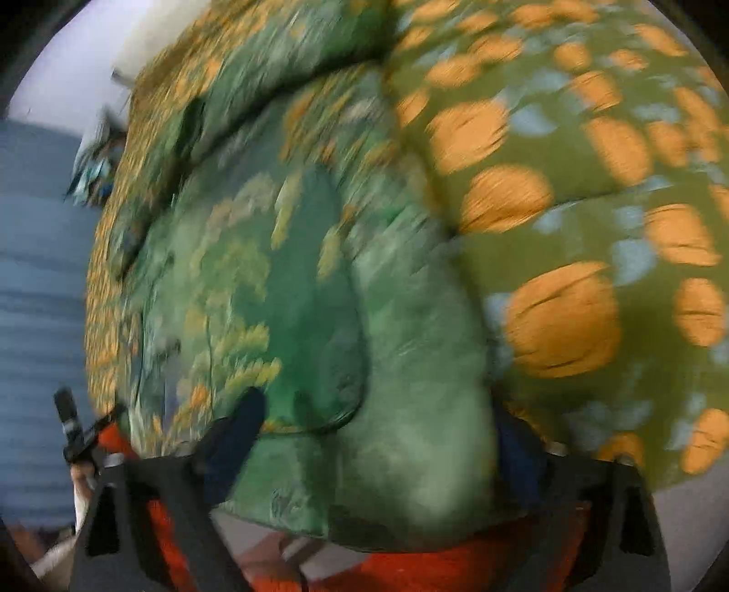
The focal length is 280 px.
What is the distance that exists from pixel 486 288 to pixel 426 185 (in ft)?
0.174

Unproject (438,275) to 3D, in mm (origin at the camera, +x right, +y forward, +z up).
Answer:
(28, 102, 15)

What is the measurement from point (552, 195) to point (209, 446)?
0.522 ft

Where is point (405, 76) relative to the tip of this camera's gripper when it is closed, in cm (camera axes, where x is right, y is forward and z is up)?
(2.6, 0.3, 19.2)

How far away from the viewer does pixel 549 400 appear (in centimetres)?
8.9

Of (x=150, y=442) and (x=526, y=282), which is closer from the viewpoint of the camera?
(x=526, y=282)

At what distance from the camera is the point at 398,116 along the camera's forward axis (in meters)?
0.133

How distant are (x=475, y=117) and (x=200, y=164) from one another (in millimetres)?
278

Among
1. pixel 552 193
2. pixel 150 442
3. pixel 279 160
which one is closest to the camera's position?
pixel 552 193

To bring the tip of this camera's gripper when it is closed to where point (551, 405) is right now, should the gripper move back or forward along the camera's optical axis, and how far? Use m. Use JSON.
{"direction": "back", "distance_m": 0.041}

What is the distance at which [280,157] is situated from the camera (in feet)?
0.547

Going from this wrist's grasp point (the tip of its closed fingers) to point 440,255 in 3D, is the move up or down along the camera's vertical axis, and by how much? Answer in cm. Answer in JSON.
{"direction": "up", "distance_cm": 5.9}

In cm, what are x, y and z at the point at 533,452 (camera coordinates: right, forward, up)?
(4.8, 6.2, -3.9)

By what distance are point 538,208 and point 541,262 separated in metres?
0.024

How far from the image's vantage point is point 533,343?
9.4cm

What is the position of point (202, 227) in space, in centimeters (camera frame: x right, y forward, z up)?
(-14.1, 20.9, 7.6)

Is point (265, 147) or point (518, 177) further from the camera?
point (265, 147)

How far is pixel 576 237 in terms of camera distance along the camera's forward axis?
0.286ft

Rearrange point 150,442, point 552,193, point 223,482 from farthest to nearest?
point 150,442 > point 552,193 > point 223,482

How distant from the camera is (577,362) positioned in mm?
83

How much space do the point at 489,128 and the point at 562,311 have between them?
0.312ft

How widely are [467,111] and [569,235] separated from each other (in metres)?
0.085

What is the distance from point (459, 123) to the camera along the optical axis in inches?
4.53

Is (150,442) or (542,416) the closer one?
(542,416)

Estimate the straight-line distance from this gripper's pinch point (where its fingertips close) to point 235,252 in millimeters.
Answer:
129

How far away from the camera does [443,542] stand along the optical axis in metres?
0.071

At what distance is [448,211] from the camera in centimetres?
11.7
